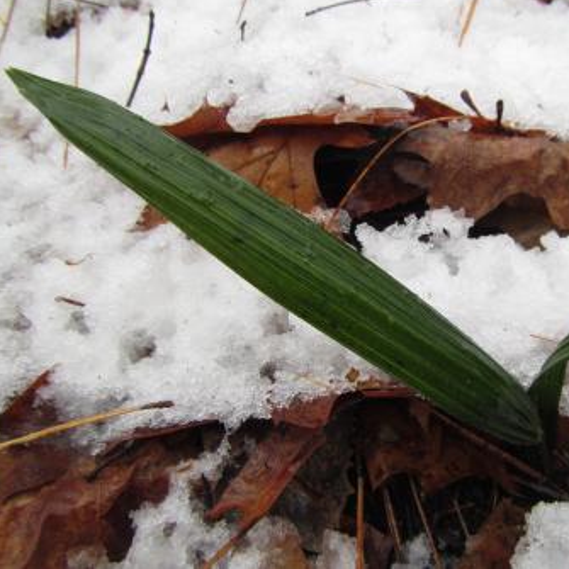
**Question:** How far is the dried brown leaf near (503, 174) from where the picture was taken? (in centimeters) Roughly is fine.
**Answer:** 26 cm

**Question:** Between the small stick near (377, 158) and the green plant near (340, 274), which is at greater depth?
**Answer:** The small stick

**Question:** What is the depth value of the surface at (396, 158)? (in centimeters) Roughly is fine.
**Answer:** 27 cm

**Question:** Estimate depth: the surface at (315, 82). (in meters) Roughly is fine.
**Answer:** 0.28 m

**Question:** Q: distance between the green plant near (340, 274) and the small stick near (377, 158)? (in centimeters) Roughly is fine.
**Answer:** 8 cm

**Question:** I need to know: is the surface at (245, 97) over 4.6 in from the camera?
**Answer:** Yep

